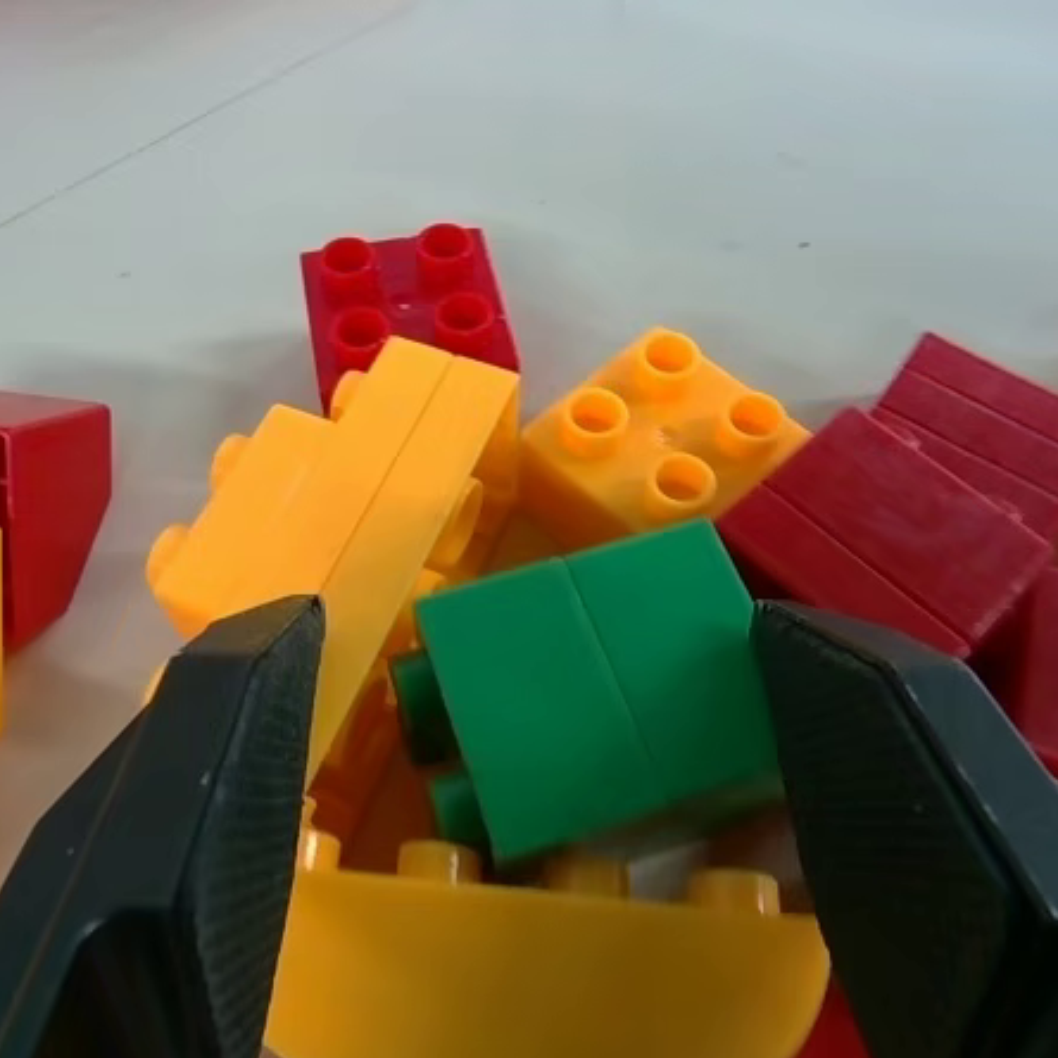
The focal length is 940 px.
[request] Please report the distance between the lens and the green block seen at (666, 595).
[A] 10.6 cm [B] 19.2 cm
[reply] A
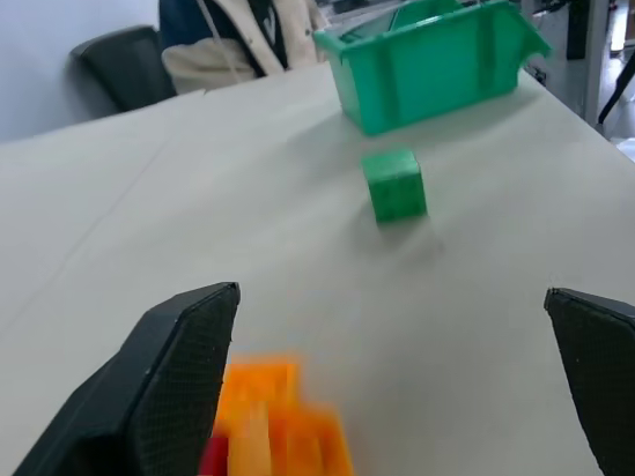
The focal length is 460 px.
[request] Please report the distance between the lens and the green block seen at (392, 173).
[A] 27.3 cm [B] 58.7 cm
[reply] A
